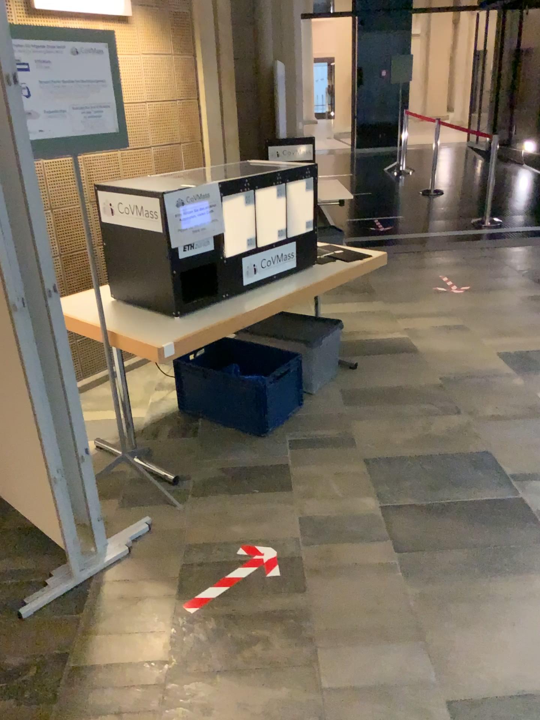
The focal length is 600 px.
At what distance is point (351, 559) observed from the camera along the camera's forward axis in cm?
216

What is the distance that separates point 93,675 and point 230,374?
1589 millimetres

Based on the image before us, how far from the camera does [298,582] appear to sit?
2.08m

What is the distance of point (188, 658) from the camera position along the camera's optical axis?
1.82m

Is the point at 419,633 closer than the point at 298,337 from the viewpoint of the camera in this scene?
Yes

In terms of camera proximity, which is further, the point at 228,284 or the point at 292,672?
the point at 228,284

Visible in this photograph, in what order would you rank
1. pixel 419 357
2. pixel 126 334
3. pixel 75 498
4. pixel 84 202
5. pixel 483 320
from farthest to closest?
pixel 483 320
pixel 419 357
pixel 84 202
pixel 126 334
pixel 75 498

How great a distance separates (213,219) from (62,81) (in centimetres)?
78

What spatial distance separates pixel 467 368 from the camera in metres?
3.61

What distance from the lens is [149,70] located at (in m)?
3.52

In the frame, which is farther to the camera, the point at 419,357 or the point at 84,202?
the point at 419,357

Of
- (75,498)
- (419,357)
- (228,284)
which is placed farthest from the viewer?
(419,357)

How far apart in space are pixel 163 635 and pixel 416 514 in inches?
42.3

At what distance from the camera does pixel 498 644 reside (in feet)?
5.94

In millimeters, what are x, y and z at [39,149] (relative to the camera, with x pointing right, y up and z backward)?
(-780, 690, -2029)

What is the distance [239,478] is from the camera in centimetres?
268

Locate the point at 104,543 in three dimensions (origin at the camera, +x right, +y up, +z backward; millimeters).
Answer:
(-620, -717, -2246)

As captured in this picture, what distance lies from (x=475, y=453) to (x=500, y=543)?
0.61 metres

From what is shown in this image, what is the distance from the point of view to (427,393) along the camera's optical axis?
3.34 m

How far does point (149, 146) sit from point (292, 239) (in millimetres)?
1263

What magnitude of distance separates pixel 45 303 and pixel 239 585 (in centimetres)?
115

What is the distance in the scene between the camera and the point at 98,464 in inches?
109

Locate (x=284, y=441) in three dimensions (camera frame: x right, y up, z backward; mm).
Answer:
(75, -442, -2947)
